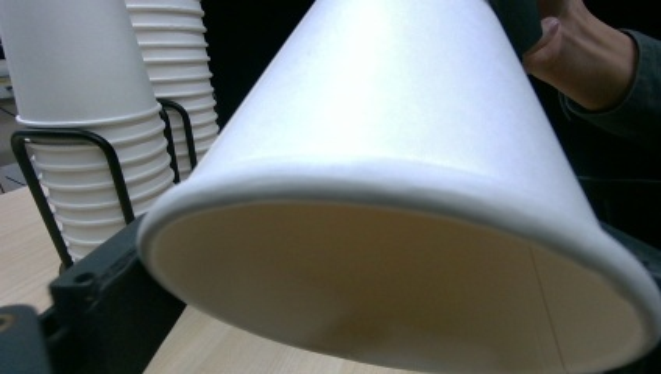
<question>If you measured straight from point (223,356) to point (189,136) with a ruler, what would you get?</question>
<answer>approx. 19.6 cm</answer>
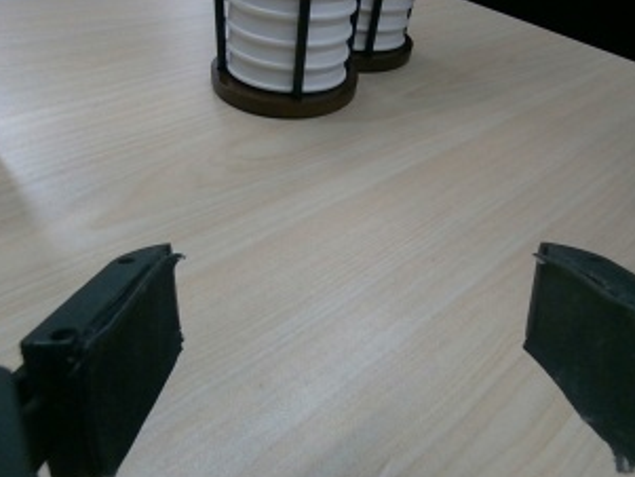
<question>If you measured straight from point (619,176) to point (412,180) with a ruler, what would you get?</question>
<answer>approx. 14.4 cm</answer>
